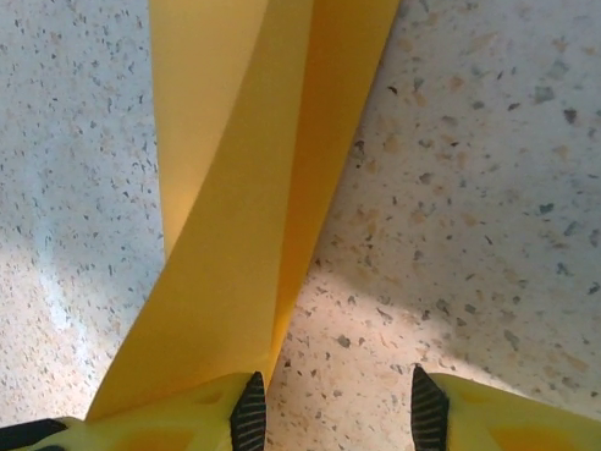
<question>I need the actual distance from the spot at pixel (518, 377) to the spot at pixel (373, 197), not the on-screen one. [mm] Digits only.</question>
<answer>48</answer>
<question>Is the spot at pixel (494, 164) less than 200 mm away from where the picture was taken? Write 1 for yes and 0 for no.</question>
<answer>1</answer>
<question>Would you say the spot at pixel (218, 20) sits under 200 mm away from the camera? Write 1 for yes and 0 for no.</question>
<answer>1</answer>
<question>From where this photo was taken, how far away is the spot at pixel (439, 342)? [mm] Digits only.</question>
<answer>104</answer>
